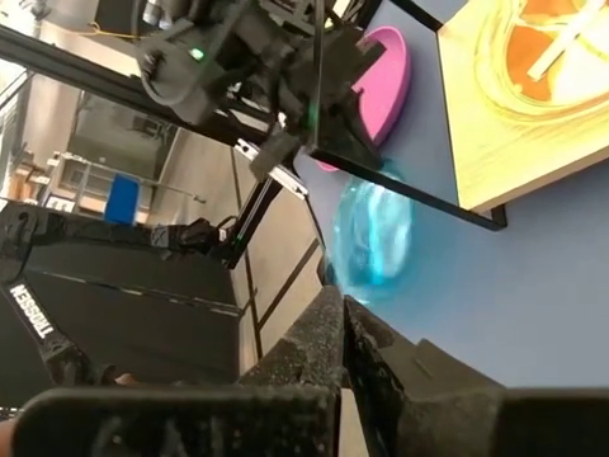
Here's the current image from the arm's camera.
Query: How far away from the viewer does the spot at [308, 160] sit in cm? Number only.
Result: 67.5
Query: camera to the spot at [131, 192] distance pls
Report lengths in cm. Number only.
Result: 361.0
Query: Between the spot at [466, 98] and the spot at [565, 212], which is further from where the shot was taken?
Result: spot at [466, 98]
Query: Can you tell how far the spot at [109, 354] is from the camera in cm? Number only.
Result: 221.4
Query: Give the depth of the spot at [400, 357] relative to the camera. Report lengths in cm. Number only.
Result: 6.8
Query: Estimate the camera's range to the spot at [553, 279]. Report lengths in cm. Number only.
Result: 28.1
